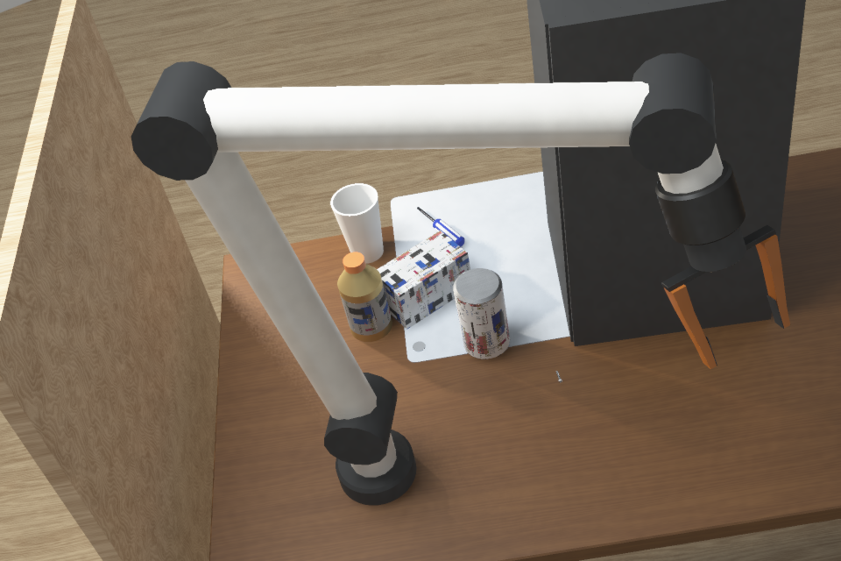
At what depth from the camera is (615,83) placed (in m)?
1.03

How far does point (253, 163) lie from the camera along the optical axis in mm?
3274

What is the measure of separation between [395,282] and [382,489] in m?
0.32

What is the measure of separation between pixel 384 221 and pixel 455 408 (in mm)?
1547

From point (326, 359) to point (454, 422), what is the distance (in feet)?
0.98

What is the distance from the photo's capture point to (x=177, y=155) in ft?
3.40

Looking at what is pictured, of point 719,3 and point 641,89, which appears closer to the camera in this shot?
point 641,89

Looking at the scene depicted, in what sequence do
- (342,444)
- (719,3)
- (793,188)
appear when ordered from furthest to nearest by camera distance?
(793,188), (342,444), (719,3)

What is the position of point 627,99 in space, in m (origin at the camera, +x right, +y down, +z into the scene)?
(0.189, -0.165, 1.018)

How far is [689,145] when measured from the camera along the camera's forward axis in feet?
3.33

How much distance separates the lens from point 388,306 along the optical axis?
1635mm

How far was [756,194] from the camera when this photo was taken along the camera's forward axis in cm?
136.8

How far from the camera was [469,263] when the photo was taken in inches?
64.01

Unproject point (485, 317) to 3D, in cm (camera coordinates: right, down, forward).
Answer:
(8.7, 5.0, 149.4)

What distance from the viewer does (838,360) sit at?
1.47 metres

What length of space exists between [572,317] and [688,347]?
0.17 metres

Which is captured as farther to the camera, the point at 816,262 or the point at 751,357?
the point at 816,262
